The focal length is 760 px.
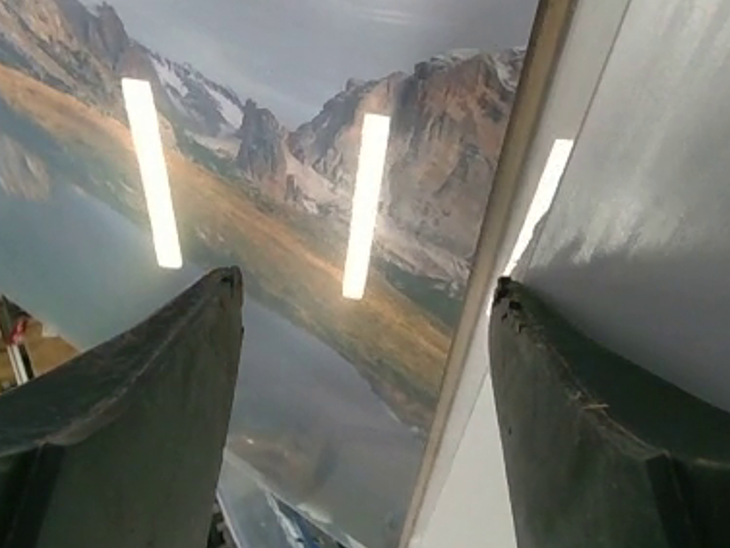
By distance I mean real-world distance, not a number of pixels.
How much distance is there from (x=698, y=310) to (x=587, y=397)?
0.109 ft

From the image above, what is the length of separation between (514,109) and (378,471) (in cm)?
16.3

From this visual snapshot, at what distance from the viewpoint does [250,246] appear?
0.686ft

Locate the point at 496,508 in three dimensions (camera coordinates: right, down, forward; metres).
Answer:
(0.035, 0.061, 0.204)

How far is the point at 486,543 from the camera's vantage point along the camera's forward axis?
22.0 centimetres

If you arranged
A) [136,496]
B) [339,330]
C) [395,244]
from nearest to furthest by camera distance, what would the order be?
1. [136,496]
2. [395,244]
3. [339,330]

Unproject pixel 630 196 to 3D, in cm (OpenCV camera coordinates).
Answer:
(4.0, -1.2, 11.3)

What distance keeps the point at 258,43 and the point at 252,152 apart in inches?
1.29

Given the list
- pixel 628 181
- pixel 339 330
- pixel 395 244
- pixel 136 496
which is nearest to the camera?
pixel 136 496

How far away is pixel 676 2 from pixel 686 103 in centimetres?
1.3

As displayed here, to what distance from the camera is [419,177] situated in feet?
0.489

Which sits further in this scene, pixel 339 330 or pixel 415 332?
pixel 339 330

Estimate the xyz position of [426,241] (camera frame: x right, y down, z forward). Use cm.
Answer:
(1.3, -0.7, 16.1)

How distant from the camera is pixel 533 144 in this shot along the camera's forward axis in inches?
5.03

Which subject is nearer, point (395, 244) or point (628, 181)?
point (628, 181)

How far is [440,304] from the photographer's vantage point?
17.4 cm

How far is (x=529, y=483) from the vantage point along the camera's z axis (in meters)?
0.112

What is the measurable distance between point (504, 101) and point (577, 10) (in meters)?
0.022

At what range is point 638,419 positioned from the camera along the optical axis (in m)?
0.081

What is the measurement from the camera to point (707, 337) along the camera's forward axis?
0.361ft

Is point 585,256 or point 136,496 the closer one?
point 136,496

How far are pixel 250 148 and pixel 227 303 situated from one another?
0.173ft

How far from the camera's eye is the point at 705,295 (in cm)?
10.7
